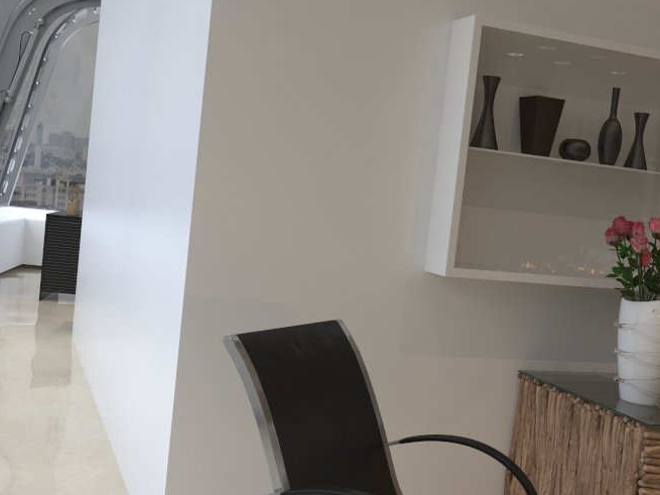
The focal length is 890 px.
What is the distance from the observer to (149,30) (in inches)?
169

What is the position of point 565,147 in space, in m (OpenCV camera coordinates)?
(0.87, -0.37, 3.29)

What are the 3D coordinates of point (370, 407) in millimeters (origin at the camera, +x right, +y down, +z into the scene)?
(129, 512, 2848)

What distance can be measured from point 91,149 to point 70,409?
2.42 m

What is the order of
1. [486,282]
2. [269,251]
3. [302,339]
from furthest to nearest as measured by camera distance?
1. [486,282]
2. [269,251]
3. [302,339]

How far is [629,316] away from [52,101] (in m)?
9.51

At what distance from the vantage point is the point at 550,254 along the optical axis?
331 centimetres

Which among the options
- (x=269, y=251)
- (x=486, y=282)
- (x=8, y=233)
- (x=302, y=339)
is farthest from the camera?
(x=8, y=233)

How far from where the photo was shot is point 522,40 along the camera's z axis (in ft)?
10.5

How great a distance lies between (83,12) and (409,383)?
8.55 meters

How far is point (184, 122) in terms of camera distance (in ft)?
10.7

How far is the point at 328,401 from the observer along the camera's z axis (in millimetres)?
2656

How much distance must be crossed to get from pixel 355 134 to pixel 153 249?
1046 millimetres

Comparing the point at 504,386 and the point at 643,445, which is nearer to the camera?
the point at 643,445

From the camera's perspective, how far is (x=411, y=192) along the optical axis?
10.8 ft

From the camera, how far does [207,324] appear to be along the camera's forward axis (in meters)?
3.07

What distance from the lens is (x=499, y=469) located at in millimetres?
3528

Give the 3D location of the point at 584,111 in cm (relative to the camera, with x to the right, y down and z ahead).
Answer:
(95, -50, 331)

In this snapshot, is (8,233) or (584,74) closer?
(584,74)

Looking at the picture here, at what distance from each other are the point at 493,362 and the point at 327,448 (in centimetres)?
111

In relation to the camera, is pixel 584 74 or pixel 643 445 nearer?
pixel 643 445

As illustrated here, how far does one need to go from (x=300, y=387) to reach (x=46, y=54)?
31.0ft

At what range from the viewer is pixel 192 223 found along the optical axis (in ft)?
9.91
